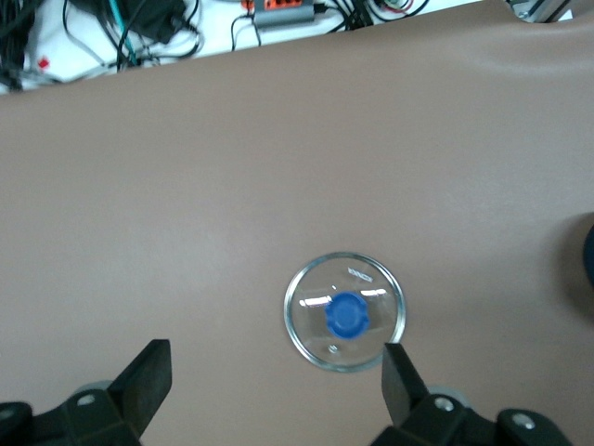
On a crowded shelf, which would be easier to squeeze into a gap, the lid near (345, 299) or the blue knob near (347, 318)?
The blue knob
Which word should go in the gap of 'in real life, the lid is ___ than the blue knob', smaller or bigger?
Bigger
